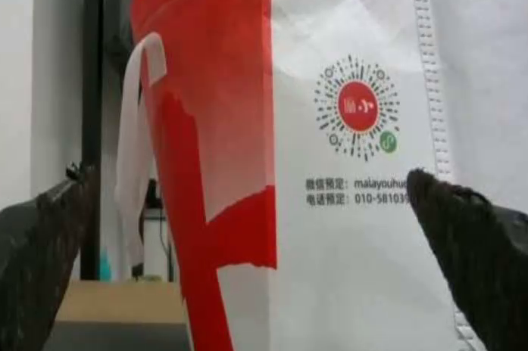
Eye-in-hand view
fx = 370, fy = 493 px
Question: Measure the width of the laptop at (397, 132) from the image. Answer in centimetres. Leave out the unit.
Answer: Laptop not found.

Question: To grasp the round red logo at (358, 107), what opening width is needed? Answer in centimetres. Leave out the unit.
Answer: 2.2

